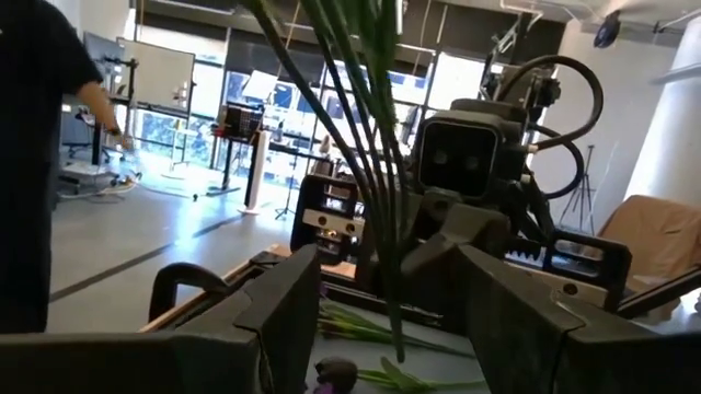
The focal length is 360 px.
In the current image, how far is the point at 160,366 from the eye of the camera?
0.117 ft

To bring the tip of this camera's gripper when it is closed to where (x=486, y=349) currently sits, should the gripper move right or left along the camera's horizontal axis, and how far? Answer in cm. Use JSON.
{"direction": "right", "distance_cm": 2.2}

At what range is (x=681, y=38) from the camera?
385.2 centimetres

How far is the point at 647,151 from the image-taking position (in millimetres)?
3914

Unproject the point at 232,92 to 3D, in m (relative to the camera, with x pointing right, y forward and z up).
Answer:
(-1.498, 4.365, 1.332)

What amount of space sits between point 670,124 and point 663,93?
0.441m

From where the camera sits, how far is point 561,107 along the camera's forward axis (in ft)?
13.425

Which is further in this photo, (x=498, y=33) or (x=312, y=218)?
(x=498, y=33)

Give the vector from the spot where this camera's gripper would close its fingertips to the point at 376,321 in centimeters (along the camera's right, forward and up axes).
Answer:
(2.4, 44.1, -16.9)

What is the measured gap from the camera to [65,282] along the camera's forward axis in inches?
75.73

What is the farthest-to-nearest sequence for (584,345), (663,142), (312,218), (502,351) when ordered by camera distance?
(663,142) → (312,218) → (502,351) → (584,345)

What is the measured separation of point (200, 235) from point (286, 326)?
10.406 feet

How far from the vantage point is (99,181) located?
11.708ft

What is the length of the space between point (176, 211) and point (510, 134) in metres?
3.700

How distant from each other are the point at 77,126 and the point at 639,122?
5990 millimetres

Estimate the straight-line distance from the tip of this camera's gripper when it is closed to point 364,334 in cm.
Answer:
41.7

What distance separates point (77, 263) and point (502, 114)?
2.645 meters

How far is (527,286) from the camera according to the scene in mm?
77

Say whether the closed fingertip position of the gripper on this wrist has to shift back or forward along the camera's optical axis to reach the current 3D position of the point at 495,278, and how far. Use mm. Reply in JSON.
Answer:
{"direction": "back", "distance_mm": 29}

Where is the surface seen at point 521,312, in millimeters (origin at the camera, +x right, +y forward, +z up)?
(33, 69, -22)

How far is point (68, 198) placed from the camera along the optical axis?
3193 millimetres

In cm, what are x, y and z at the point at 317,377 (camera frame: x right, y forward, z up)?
(-4.2, 40.2, -20.1)

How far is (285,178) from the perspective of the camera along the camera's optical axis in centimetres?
410.5

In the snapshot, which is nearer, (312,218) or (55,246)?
(312,218)

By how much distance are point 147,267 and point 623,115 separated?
16.268 ft

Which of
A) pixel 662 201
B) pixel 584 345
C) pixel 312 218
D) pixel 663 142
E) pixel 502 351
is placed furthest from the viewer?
pixel 663 142

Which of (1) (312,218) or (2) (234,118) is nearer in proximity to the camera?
(1) (312,218)
